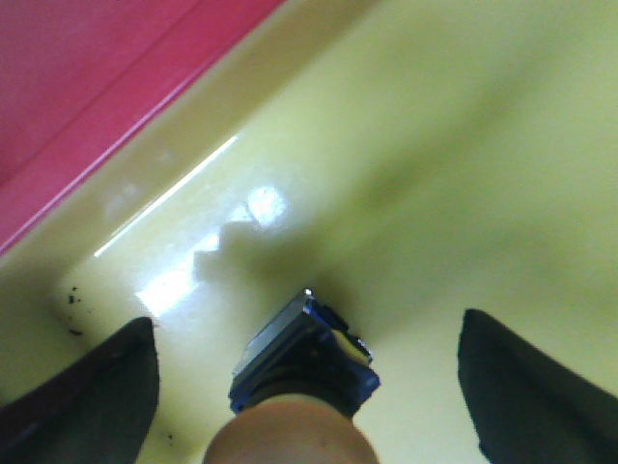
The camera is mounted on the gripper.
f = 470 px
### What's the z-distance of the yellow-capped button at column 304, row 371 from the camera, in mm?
Roughly 134mm from the viewpoint.

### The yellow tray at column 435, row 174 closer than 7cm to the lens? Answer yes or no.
No.

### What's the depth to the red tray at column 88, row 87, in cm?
Around 16.3cm.

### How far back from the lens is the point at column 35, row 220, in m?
0.139m, roughly.

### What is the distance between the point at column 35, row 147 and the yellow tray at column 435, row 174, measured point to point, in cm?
My estimate is 13.8cm.

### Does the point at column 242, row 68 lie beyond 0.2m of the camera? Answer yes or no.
No.

